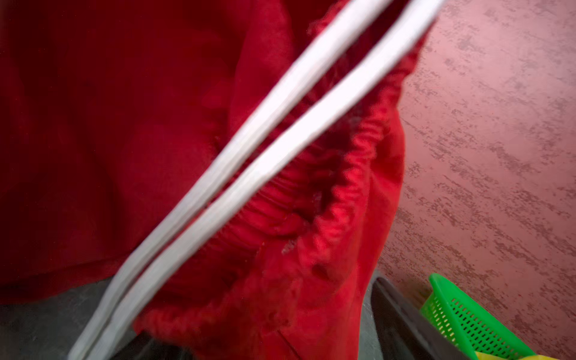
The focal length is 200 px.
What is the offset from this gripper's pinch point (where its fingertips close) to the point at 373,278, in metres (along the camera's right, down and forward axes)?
(0.189, 0.157, 0.335)

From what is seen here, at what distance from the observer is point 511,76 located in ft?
1.168

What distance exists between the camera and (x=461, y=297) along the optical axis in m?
0.361

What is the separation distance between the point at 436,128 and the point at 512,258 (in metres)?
0.267

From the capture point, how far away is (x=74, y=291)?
153 millimetres

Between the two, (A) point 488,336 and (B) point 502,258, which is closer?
(A) point 488,336

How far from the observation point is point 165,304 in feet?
0.216

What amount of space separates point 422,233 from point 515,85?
30.0 centimetres

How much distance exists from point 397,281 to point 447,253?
0.121 metres

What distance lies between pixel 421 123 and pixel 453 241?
0.785ft

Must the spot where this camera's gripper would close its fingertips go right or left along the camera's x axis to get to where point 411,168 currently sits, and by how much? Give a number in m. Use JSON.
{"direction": "right", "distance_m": 0.278}

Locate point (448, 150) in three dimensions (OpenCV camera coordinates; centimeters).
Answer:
(33.1, -4.6, 40.7)

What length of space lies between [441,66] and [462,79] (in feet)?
0.143

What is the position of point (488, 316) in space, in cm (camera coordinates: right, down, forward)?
(35.8, 23.3, 35.3)

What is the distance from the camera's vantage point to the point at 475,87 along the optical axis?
37.9 centimetres

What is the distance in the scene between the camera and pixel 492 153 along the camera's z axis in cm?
37.8

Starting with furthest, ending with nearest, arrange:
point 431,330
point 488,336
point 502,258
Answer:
1. point 502,258
2. point 488,336
3. point 431,330

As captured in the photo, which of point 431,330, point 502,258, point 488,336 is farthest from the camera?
point 502,258

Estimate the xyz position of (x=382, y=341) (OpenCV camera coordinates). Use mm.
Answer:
(41, 64, 83)

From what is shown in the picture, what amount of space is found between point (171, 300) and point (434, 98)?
1.698ft

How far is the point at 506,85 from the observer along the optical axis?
36.0cm

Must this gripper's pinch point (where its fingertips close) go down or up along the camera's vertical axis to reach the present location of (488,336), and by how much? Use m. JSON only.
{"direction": "down", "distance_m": 0.214}

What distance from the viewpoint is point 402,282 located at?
471 millimetres

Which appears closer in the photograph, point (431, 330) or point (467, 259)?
point (431, 330)

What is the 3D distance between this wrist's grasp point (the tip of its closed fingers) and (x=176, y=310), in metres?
0.046

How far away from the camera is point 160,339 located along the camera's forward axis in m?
0.062
